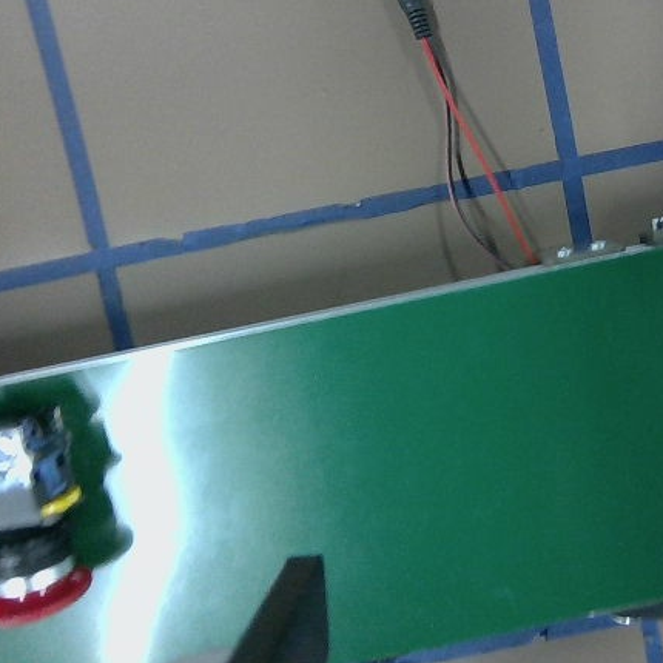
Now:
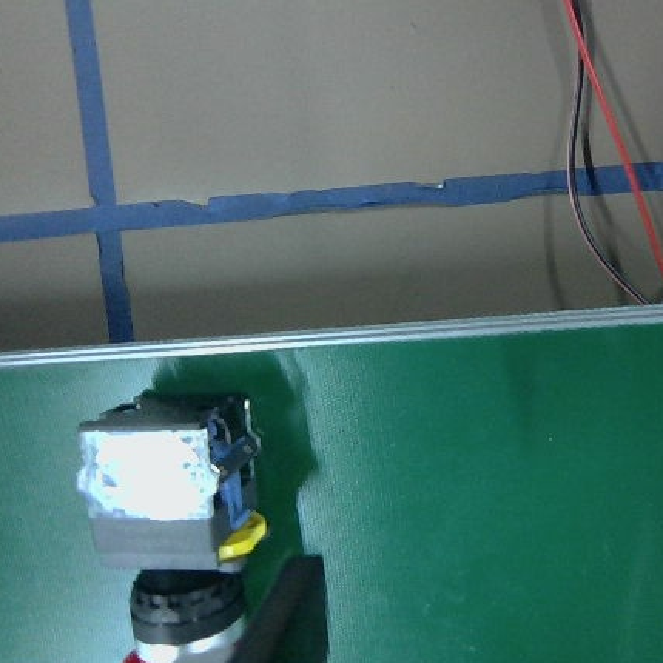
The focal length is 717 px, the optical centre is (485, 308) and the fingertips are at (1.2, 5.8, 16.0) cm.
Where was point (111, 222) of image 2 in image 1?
[108, 261]
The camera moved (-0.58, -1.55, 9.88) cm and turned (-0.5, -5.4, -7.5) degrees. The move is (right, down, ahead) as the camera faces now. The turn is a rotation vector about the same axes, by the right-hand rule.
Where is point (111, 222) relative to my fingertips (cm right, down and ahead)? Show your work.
Match in image 1: (108, 261)
Lens distortion: small
With the camera's turn undone = (108, 261) rotated by (0.5, 5.4, 7.5) degrees = (199, 214)
Disparity in x = 199 − 111 = 88 px
Pixels from centre = 199 − 485 = -286 px
Depth = (focal length × move right − pixels from centre × move ahead) ÷ disparity = (717 × (-0.58) − (-286) × 9.88) ÷ 88 = (-415.86 − (-2825.68)) ÷ 88 = 2409.82 ÷ 88 = 27.4 cm
Right of the camera = (x − centre x) × depth ÷ focal length = (111 − 485) × 27.4 ÷ 717 = -14.3 cm
Down from the camera = (y − centre y) × depth ÷ focal length = (222 − 308) × 27.4 ÷ 717 = -3.3 cm
Offset = (right, down, depth) − fingertips = (-14.3, -3.3, 27.4) − (1.2, 5.8, 16.0) = (-15.5, -9.1, 11.4) cm
Between the fingers? no
